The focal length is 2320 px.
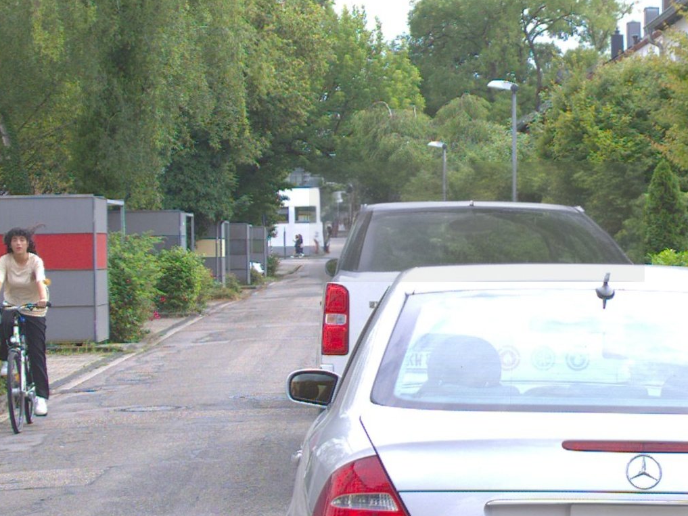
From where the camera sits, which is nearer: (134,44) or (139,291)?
(139,291)

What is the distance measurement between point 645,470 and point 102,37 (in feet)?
147

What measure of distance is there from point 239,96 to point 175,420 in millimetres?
32372

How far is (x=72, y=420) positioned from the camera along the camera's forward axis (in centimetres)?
2104

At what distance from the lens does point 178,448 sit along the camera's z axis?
17.4 metres

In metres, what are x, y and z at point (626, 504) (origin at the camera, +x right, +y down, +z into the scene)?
(0.66, 0.57, 5.42)

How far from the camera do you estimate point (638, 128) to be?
3504 centimetres

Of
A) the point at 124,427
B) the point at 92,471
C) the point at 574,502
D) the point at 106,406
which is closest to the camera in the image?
the point at 574,502

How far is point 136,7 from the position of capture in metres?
51.1

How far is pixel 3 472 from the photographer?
1647cm

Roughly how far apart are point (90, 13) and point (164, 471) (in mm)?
34701

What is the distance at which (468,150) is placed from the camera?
76.2 metres

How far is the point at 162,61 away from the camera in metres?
51.4

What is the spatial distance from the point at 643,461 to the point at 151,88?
46.6 metres

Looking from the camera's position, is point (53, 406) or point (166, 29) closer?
point (53, 406)

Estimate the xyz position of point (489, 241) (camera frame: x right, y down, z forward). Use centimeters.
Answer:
(83, -10, 1328)

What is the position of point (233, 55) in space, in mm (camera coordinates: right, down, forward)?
(-2447, -4476, 51692)

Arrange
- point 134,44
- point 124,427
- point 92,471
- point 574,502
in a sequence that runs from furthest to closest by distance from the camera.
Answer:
point 134,44
point 124,427
point 92,471
point 574,502

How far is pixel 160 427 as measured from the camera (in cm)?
1945

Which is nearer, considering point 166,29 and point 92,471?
point 92,471

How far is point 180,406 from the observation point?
2236 centimetres

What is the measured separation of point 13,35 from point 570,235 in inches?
1502

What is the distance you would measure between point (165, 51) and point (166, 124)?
3.01 metres
